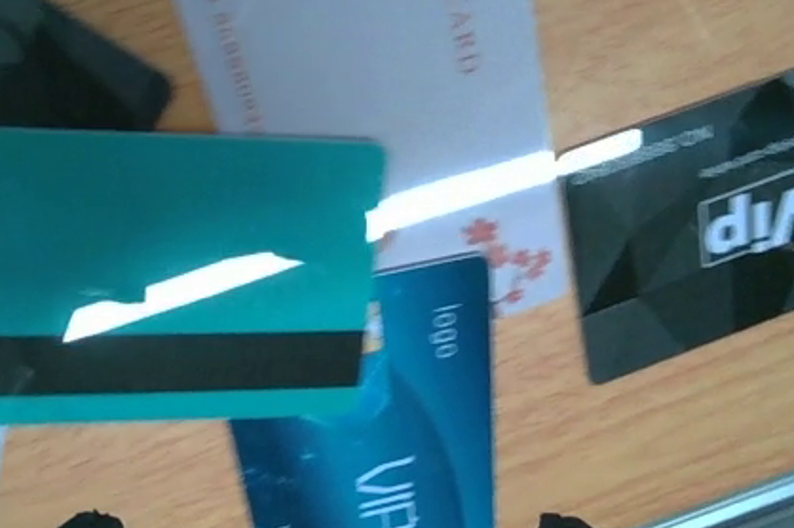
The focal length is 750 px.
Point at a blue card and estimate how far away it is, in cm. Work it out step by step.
Position in the image: (373, 496)
Edge pixels: (242, 469), (493, 414)
Size in the image = √((493 − 242)² + (469 − 414)²) = 257 px
Physical size ≈ 5.3 cm
Distance from the camera = focal length × physical size ÷ size in the image = 750 × 5.3 ÷ 257 = 15.5 cm
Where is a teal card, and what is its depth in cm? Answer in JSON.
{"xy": [52, 274], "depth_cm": 12.3}
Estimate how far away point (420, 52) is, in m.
0.119
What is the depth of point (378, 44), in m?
0.117
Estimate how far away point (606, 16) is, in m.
0.123
